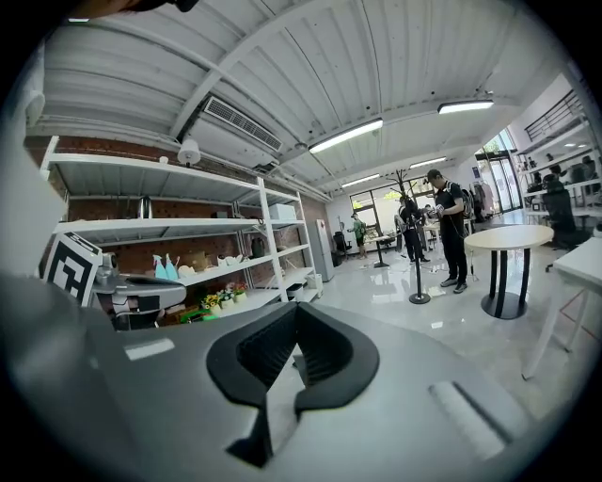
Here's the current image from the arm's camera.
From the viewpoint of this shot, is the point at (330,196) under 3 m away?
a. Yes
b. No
b

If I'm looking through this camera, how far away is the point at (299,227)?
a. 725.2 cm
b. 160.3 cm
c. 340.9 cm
c

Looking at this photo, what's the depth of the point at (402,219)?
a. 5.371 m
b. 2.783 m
b

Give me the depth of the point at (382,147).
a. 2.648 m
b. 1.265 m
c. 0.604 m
a

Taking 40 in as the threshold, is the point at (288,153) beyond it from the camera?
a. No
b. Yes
b

